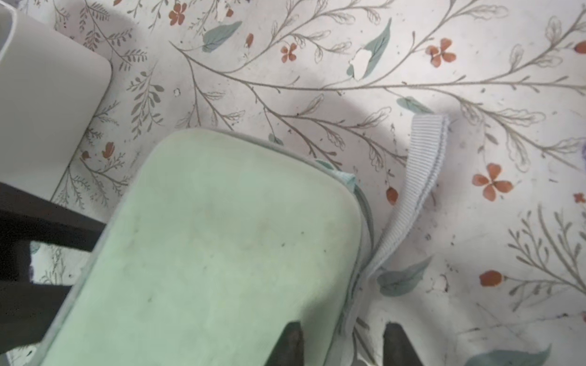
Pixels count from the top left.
- Camera distance of the grey strap near (423, 170)?
A: 263 mm B: 133 mm
- B
- Determine the additional camera distance of the spot at pixel (277, 128) over the spot at pixel (354, 143).
A: 25 mm B: 13 mm
- A
- What's the distance to the spot at pixel (501, 213) from the camera position?
A: 118 mm B: 229 mm
- A
- Tell me how far into the scene the spot at pixel (278, 45) sits, measured from the camera.
A: 132 mm B: 412 mm C: 282 mm D: 193 mm
- D
- Straight-line distance, the spot at pixel (278, 45) to the grey strap near (423, 170)?
A: 72 mm B: 115 mm C: 45 mm
- B
